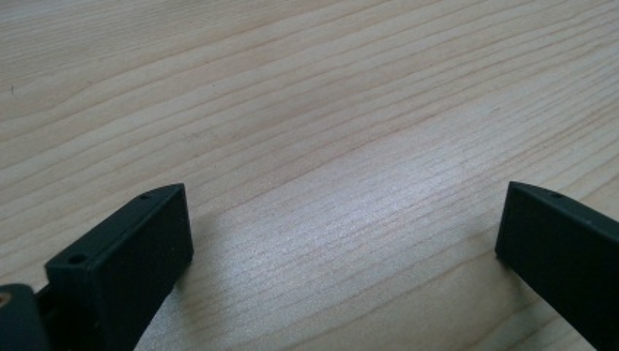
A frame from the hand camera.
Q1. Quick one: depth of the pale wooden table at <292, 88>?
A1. Approx. 135 mm

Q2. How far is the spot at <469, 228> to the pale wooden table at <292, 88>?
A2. Approx. 87 mm

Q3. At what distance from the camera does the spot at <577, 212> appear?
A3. Approx. 68 mm

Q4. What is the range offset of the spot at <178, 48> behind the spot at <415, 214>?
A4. Approx. 33 mm

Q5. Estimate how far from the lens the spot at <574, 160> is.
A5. Approx. 121 mm

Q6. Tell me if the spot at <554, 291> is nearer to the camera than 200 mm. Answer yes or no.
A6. Yes

